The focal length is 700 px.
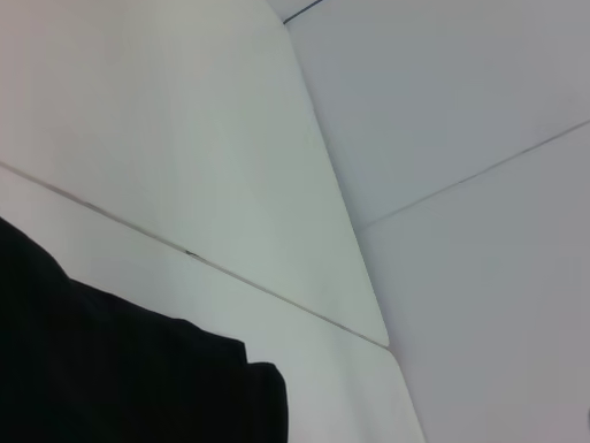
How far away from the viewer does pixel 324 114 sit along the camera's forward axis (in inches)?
41.64

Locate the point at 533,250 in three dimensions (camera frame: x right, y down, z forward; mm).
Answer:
(282, 35, 853)

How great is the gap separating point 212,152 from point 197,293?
18.0cm

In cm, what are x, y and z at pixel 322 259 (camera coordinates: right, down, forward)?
(3.1, 4.3, 79.9)

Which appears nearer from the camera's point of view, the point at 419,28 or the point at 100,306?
the point at 100,306

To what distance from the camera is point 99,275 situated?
40.7 centimetres

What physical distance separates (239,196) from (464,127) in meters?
0.407

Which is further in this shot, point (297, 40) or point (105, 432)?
point (297, 40)

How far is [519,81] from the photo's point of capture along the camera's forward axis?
92.2 centimetres

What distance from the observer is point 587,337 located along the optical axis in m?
0.800

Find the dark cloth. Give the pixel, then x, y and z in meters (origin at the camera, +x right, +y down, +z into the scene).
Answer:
[71, 399], at (-0.109, 0.087, 0.338)

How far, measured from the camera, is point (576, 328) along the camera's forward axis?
0.808 metres

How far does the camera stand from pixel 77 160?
0.440 metres

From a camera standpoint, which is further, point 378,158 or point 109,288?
point 378,158

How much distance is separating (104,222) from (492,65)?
26.25 inches

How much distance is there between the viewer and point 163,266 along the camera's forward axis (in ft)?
1.570

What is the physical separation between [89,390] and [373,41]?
81.0 cm

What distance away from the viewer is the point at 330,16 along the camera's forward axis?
1100mm
